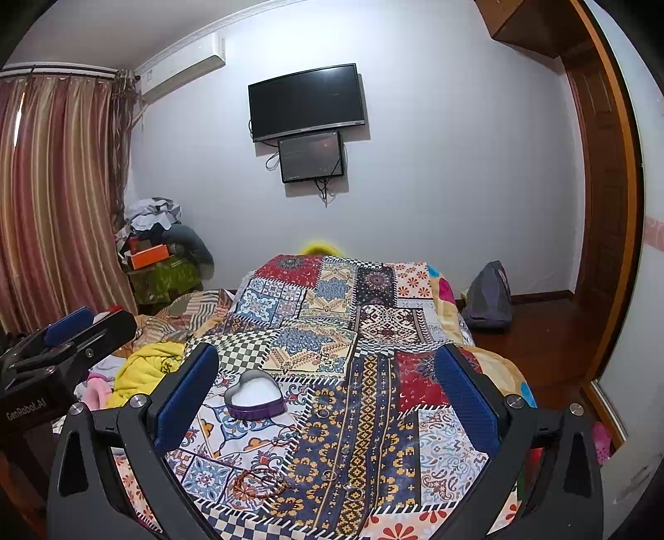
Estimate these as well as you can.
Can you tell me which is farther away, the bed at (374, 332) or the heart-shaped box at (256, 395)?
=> the bed
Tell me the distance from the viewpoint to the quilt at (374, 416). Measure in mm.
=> 351 mm
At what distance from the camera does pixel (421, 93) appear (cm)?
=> 121.7 cm
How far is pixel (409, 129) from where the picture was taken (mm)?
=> 1323 mm
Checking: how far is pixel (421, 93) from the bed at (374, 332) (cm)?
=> 146.6 cm
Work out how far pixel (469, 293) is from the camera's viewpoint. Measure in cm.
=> 147.9 cm
